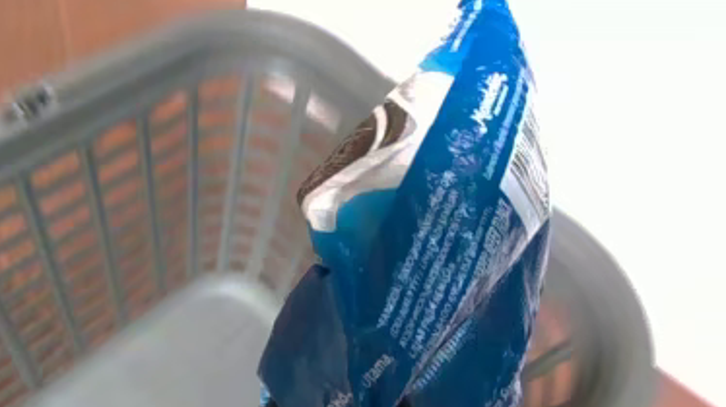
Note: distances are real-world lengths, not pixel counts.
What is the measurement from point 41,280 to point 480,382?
329 millimetres

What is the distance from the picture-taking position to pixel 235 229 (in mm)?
488

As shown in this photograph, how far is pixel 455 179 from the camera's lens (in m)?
0.085

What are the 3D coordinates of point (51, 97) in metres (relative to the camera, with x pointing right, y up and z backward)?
(-0.146, 0.050, -0.287)

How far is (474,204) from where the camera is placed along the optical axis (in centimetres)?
8.6

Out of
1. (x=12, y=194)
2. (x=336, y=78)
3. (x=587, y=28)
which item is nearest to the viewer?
(x=12, y=194)

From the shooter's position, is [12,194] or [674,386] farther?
[674,386]

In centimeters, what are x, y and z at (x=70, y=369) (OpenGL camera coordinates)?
(-21.3, -12.1, -44.5)

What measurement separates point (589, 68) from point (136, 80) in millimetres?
338

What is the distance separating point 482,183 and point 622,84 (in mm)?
443

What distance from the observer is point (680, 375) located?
61.6 cm

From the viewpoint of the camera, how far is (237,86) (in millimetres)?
380

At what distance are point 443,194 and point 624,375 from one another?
8.96 inches

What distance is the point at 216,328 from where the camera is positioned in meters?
0.506

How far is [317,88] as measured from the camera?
14.80 inches

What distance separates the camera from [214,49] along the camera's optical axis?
352 mm

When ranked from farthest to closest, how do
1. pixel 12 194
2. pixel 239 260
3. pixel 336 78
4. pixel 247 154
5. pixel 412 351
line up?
pixel 239 260, pixel 247 154, pixel 336 78, pixel 12 194, pixel 412 351

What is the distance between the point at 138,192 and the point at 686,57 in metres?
0.378

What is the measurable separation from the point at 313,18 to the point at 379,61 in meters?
0.082

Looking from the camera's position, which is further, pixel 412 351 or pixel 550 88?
pixel 550 88

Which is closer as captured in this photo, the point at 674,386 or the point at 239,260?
the point at 239,260

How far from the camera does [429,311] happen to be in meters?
0.082

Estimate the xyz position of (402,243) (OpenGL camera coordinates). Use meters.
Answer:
(0.005, -0.005, -0.081)
